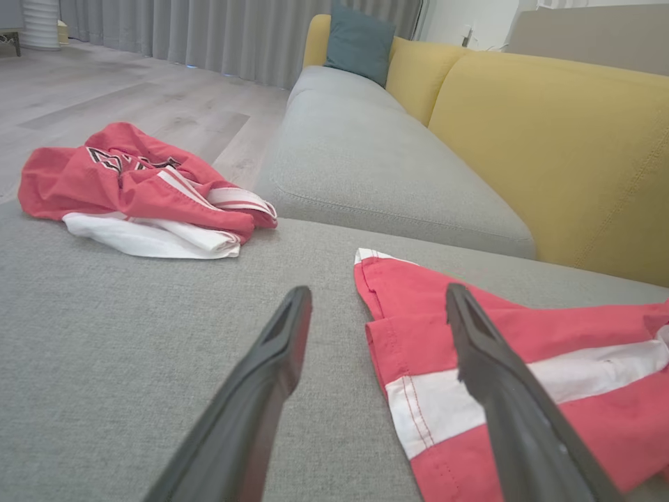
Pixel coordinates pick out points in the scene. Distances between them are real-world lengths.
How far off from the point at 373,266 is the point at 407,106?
1769mm

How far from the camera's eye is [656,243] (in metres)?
0.561

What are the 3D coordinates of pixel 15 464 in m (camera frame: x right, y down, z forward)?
(-0.144, 0.096, 0.157)

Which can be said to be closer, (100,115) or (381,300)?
(381,300)

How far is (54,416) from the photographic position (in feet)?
0.581

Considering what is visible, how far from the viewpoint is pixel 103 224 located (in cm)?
29.5

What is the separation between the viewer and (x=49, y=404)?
182 mm

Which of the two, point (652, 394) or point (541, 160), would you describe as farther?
point (541, 160)

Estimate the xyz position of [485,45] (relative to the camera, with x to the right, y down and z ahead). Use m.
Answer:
(0.817, -1.121, 1.784)

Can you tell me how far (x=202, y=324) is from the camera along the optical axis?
0.242 meters

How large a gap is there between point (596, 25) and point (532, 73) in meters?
0.461

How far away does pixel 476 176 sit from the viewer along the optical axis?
86.6 cm

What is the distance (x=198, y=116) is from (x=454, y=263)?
2.014 metres

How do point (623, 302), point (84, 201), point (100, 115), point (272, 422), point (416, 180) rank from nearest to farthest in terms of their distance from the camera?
point (272, 422)
point (84, 201)
point (623, 302)
point (416, 180)
point (100, 115)

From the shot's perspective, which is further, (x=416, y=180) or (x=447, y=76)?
(x=447, y=76)

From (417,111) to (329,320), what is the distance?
1653mm

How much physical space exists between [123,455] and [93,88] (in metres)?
2.466

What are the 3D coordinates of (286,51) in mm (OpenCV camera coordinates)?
(-448, -1881, 3337)

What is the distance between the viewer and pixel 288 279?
0.982ft

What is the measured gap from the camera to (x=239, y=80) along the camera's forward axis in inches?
129.64

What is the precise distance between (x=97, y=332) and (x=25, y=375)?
1.57 inches

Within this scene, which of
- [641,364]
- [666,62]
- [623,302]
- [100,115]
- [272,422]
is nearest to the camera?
[272,422]

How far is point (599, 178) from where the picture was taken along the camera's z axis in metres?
0.575
